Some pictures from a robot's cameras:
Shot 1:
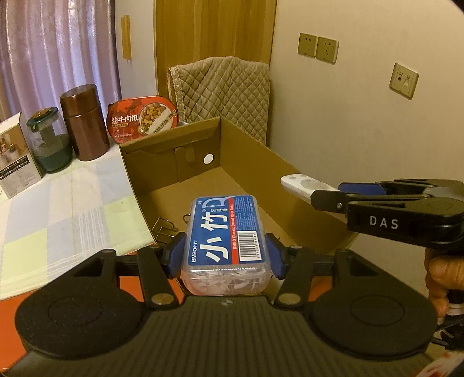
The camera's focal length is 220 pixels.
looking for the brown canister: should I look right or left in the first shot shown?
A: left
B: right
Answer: A: left
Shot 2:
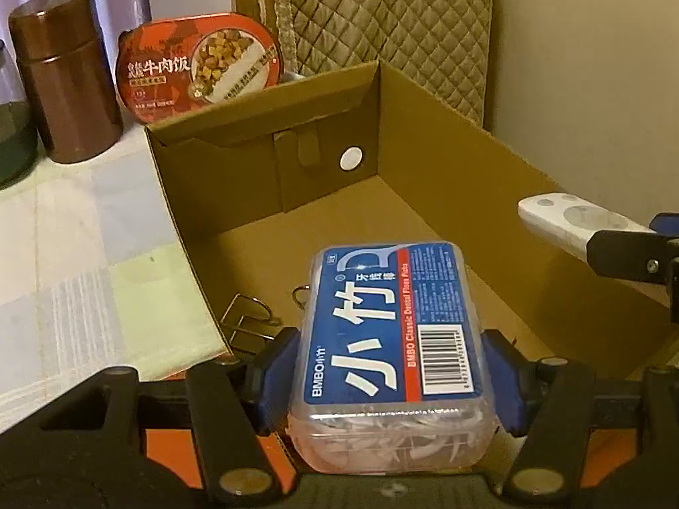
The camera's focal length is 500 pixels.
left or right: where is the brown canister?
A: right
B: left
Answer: B: left
